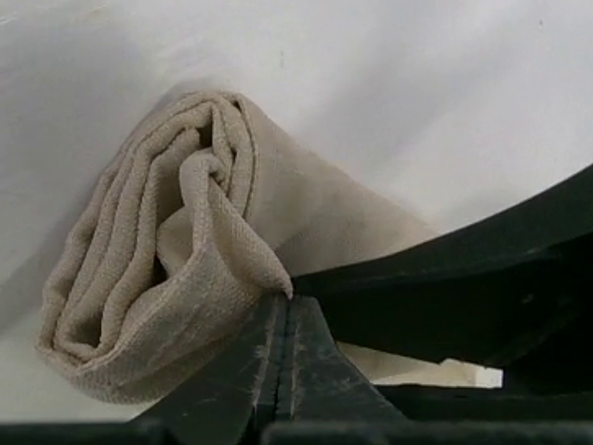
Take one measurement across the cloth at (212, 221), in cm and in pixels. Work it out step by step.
Actual span: about 7.6 cm
Edges: (43, 321), (319, 159)
Span in the image = sqrt((319 - 43)^2 + (321 - 159)^2) = 320 px
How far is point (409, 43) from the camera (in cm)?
22.6
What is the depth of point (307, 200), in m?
0.163
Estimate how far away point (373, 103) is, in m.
0.221
